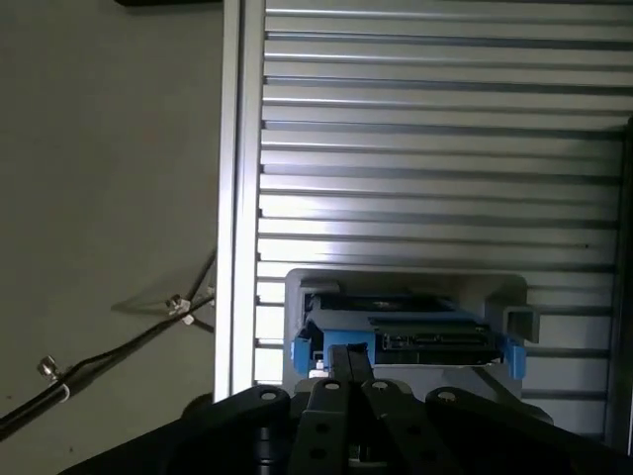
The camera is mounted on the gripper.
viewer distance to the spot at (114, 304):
119 centimeters
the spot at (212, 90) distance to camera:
116 centimeters
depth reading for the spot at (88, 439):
122 centimeters
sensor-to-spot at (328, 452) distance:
8 centimeters
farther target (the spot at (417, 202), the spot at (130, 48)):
the spot at (130, 48)
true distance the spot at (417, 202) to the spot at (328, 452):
30 centimeters
